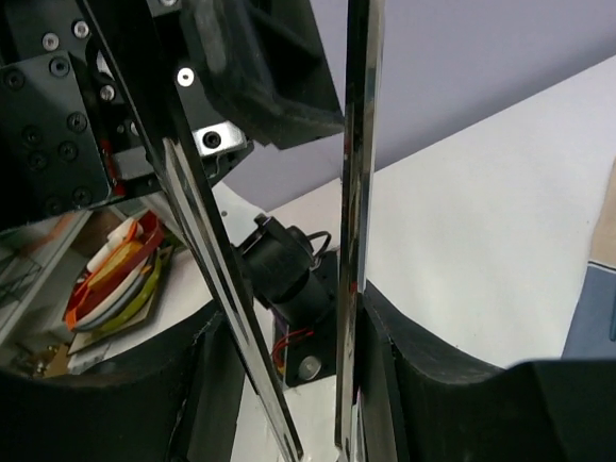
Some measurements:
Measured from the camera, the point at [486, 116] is 67 cm away.
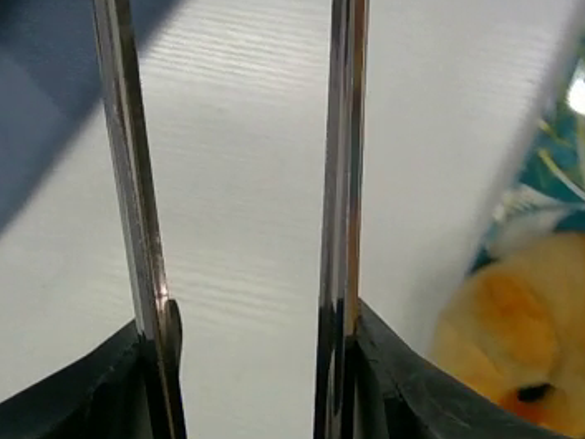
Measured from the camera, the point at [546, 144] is 29 cm away.
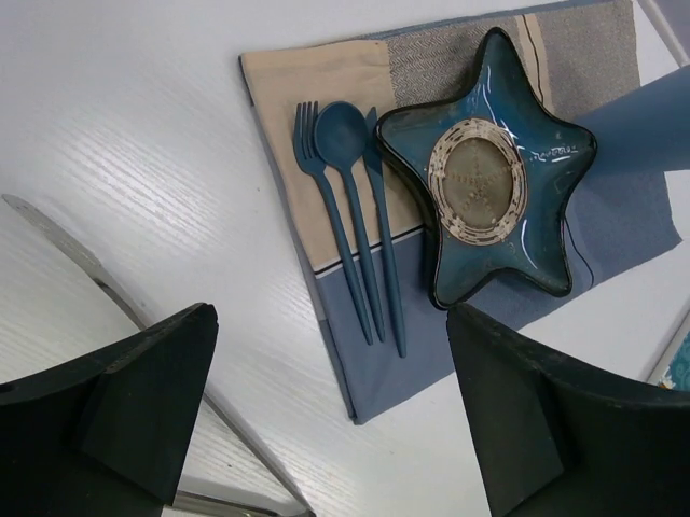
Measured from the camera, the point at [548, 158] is 36 cm away.
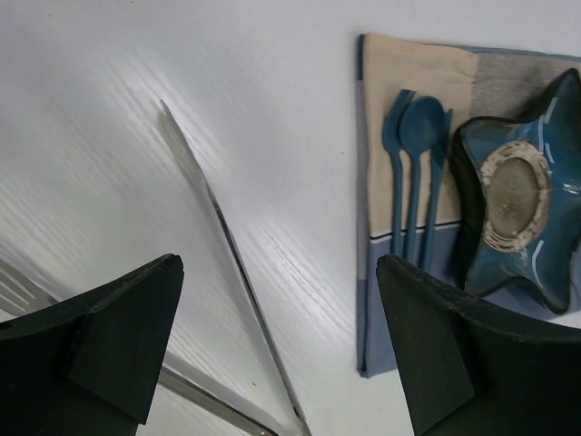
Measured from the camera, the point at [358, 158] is 27 cm away.
